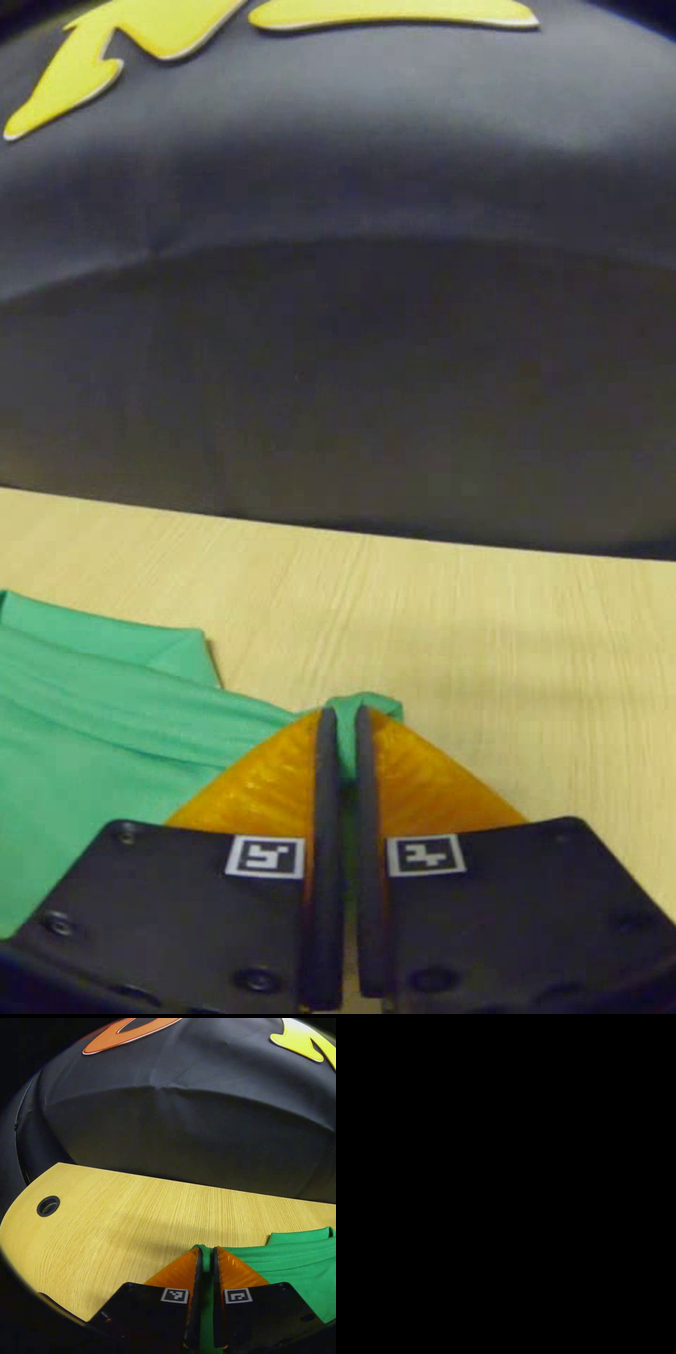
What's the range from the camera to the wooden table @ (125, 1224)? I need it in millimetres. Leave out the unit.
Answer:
207
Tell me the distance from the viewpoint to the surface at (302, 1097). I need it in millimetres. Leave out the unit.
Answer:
103
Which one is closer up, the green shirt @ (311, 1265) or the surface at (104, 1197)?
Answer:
green shirt @ (311, 1265)
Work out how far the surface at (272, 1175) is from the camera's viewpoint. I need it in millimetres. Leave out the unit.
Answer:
203
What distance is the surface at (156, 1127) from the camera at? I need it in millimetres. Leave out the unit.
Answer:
199
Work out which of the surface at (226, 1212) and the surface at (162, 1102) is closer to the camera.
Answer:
surface at (162, 1102)
